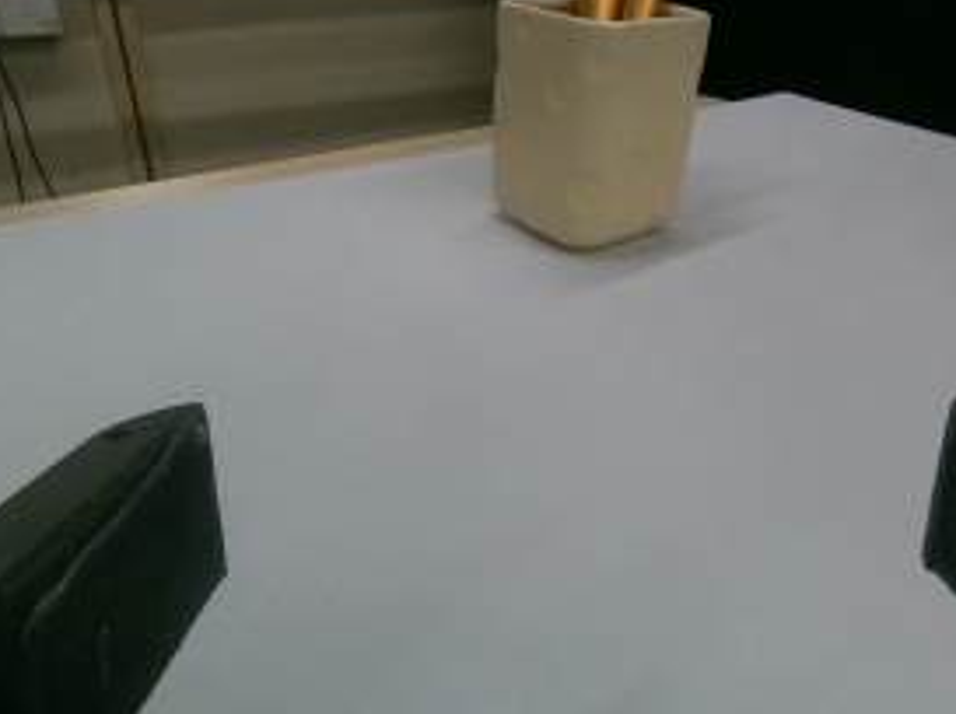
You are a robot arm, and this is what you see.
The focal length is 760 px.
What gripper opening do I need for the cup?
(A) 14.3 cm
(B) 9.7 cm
B
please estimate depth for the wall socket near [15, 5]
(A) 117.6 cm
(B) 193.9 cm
A
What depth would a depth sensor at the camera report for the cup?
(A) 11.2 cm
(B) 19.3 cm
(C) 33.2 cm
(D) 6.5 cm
C
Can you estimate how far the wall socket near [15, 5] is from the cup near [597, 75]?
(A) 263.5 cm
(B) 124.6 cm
B
